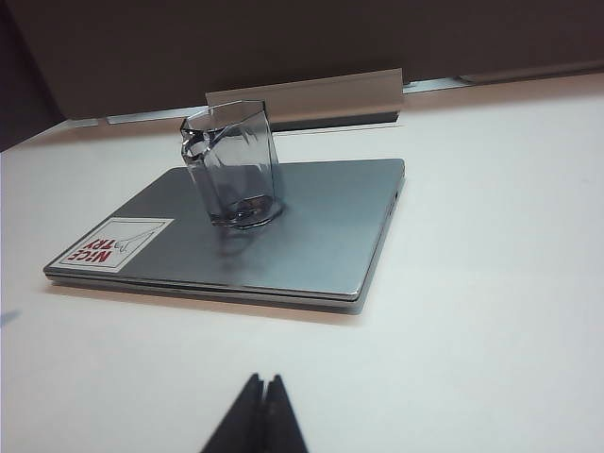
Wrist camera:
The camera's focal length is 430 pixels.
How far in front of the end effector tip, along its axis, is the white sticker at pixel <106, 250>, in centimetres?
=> roughly 28.9 centimetres
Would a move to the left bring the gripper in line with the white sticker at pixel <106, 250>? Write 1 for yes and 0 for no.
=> 1
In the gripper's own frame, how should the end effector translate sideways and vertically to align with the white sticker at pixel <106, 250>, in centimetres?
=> left by 19.9 centimetres and down by 16.6 centimetres
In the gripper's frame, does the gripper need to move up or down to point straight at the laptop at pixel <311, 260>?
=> down
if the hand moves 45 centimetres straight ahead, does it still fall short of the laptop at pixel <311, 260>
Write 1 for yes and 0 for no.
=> 0
